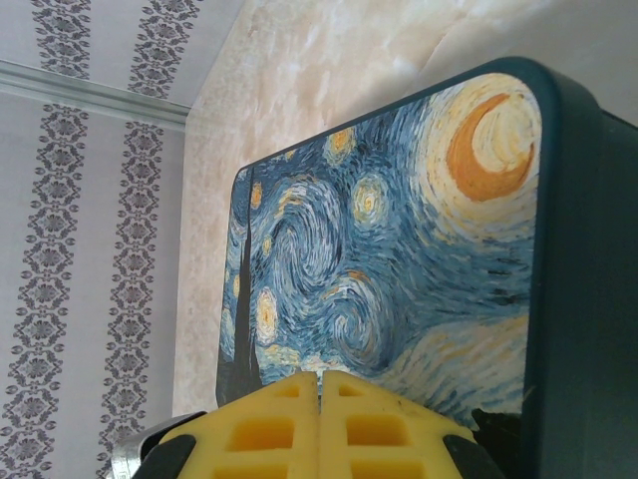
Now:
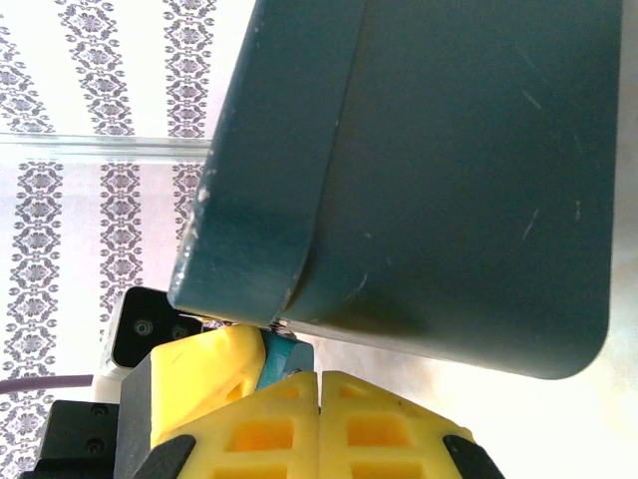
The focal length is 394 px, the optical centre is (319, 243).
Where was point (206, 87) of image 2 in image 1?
[180, 55]
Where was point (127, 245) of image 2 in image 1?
[62, 201]
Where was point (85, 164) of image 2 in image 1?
[24, 98]
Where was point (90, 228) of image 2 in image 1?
[22, 173]
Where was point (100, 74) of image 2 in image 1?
[60, 13]
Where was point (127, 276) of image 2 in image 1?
[57, 234]
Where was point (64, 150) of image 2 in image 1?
[1, 78]
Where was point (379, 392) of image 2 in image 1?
on the gripper
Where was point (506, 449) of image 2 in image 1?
out of view
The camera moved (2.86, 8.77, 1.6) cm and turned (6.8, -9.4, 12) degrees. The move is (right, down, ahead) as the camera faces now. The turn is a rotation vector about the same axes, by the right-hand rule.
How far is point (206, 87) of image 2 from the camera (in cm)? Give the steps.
Match in image 1: (180, 55)
Lens distortion: small
Corrected for the turn = (180, 55) rotated by (-6.8, 9.4, -12) degrees = (225, 140)
Shift in y = 140 − 87 = 53 px
Pixels from centre = 140 − 243 = -103 px
Depth = (focal length × move down − pixels from centre × move ahead) ÷ shift = (394 × 8.77 − (-103) × 1.6) ÷ 53 = (3455.38 − (-164.8)) ÷ 53 = 3620.18 ÷ 53 = 68.3 cm
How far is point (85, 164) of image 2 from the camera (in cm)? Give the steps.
Match in image 1: (24, 98)
Lens distortion: small
Corrected for the turn = (24, 98) rotated by (-6.8, 9.4, -12) degrees = (105, 210)
Shift in y = 210 − 164 = 46 px
Pixels from centre = 210 − 243 = -33 px
Depth = (focal length × move down − pixels from centre × move ahead) ÷ shift = (394 × 8.77 − (-33) × 1.6) ÷ 46 = (3455.38 − (-52.8)) ÷ 46 = 3508.18 ÷ 46 = 76.3 cm
